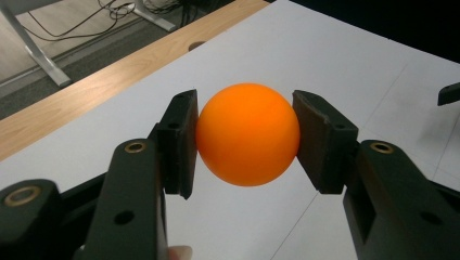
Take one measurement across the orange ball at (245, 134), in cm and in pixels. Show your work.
Physical size: about 4.3 cm
Opposite edges: (196, 134), (298, 134)
Apparent size = 298 - 196 = 102 px
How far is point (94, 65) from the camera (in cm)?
149.1
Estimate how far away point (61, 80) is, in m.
1.335
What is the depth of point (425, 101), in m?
0.354
